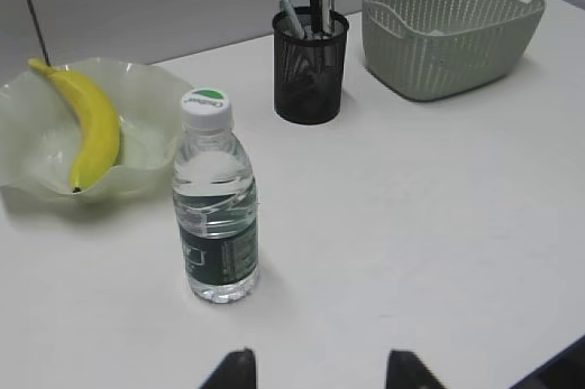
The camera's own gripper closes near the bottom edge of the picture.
Need to know: does aligning with the bottle require a leftward move of the jaws?
A. No B. Yes
B
Estimate how much forward motion is left before the fingertips come level with the bottle.
A. 25.4 centimetres B. 13.9 centimetres
A
